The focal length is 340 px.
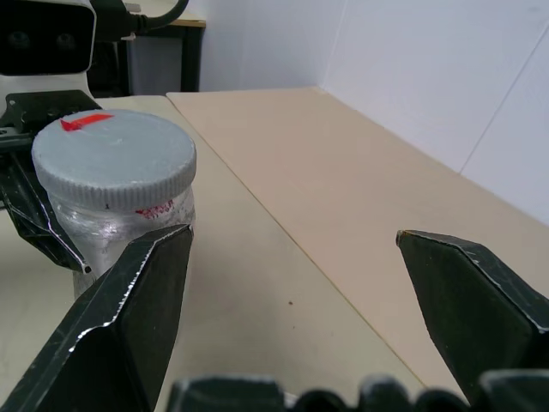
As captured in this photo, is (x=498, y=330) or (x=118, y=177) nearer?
(x=498, y=330)

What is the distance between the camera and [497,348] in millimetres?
64

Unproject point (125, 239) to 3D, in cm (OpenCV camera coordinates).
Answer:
(-4.1, 0.9, 9.7)

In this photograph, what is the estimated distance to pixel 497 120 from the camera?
548mm

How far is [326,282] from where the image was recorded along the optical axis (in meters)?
0.33

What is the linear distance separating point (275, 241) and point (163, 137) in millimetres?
261

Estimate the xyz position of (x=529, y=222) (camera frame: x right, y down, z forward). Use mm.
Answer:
(400, 22, 513)

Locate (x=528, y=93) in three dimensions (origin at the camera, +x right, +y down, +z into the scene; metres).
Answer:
(0.395, -0.175, 0.508)

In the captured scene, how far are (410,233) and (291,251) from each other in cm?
26.4

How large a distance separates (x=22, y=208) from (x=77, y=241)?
31 mm

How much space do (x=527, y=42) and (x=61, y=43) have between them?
2.031 ft

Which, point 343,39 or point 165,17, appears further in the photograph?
point 343,39

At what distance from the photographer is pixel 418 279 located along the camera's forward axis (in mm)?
90

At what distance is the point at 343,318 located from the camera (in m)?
0.29

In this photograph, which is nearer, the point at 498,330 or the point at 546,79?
the point at 498,330

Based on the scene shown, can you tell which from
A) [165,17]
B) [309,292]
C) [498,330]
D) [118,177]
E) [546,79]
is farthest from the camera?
[546,79]

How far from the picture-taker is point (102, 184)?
88 millimetres

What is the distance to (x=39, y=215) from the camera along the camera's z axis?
0.11 m

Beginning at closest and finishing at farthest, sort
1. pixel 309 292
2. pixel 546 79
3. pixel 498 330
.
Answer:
1. pixel 498 330
2. pixel 309 292
3. pixel 546 79

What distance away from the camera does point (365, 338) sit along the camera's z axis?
28.1 cm

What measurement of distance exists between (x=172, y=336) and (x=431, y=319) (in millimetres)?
65

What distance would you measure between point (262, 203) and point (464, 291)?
34.7 centimetres

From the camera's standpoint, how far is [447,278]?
77 millimetres
